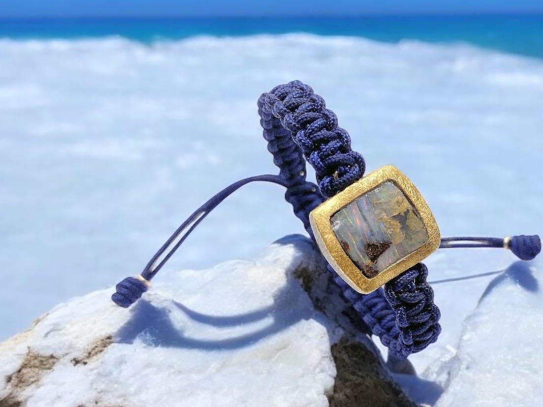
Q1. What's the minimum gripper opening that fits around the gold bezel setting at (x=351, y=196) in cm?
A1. 2.4 cm wide.

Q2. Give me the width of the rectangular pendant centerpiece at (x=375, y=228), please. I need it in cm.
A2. I'd put it at 2.4 cm.

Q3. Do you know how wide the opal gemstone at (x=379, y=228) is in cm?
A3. About 1.7 cm across.

